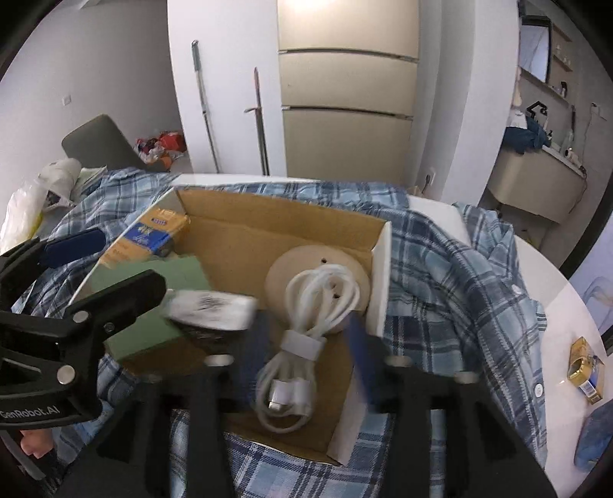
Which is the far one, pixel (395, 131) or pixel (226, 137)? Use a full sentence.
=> Between pixel (226, 137) and pixel (395, 131), the one that lies farther from the camera is pixel (226, 137).
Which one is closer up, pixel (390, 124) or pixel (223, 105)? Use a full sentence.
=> Of pixel (390, 124) and pixel (223, 105), the camera is closer to pixel (390, 124).
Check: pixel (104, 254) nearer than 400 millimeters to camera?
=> Yes
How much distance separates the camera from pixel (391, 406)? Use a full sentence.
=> Pixel (391, 406) is at a depth of 62 millimeters.
